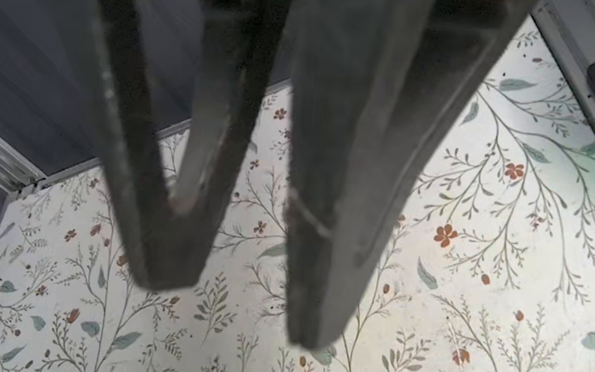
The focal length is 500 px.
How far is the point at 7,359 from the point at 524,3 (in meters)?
0.61

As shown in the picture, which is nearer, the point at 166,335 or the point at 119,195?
the point at 119,195

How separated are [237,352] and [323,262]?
383 mm

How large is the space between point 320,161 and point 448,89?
39 millimetres

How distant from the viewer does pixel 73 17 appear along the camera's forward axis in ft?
0.28

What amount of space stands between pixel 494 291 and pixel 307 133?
342mm

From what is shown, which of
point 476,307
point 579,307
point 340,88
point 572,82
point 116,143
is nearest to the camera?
point 340,88

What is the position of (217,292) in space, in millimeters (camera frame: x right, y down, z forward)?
(-75, 96, 479)

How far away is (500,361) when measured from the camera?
33.5cm

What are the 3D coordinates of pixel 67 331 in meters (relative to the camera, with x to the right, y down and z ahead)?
(-0.241, 0.146, 0.534)

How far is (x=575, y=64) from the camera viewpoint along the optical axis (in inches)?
17.87

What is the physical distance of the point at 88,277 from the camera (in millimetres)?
570

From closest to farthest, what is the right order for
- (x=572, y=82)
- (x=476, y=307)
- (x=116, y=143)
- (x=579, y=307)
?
(x=116, y=143)
(x=579, y=307)
(x=476, y=307)
(x=572, y=82)

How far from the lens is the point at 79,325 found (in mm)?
531

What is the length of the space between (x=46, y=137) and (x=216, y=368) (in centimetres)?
49.1

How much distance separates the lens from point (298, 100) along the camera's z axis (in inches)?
2.62

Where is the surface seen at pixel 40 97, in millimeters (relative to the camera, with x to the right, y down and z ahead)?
(-343, -108, 709)

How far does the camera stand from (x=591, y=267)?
346 millimetres

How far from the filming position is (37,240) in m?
0.65

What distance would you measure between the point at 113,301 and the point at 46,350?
87 millimetres

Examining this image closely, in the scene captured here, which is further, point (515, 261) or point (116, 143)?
point (515, 261)

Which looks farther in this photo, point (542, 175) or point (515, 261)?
point (542, 175)

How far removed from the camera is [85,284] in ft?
1.85
